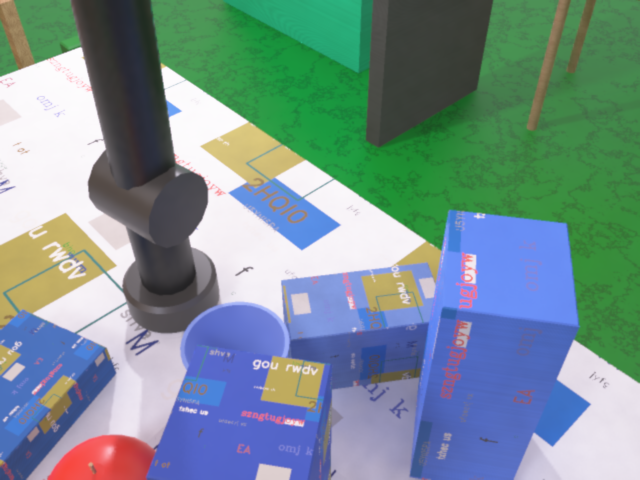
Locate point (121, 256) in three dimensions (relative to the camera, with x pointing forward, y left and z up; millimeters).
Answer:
(656, 197, -16)

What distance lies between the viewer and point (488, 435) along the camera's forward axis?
1.415 feet

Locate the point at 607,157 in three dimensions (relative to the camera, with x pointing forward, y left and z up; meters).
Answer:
(1.836, -0.798, 0.229)

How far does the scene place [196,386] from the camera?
313mm

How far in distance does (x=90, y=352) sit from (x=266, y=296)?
0.17m

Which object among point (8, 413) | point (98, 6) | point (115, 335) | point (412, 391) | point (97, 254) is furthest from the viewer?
point (97, 254)

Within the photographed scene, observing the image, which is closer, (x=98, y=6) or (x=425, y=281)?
(x=98, y=6)

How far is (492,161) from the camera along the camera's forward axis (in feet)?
5.99

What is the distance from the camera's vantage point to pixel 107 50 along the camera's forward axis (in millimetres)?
416

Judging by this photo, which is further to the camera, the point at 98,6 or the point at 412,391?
the point at 412,391

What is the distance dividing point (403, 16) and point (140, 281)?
126.1 centimetres

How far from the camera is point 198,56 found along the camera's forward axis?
2250mm

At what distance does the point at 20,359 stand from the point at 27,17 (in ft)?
7.59

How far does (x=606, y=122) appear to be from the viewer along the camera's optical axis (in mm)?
1957

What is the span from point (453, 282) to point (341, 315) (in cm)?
15.5

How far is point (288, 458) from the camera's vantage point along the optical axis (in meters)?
0.29

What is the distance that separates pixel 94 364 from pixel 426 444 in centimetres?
26.4

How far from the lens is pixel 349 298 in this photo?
51.8 centimetres

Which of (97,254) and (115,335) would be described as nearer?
(115,335)

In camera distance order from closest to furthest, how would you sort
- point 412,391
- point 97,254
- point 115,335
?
point 412,391
point 115,335
point 97,254

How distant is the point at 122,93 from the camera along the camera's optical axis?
0.44 m

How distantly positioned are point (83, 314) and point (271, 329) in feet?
0.69

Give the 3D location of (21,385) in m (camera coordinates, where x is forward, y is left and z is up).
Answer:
(0.505, 0.228, -0.111)
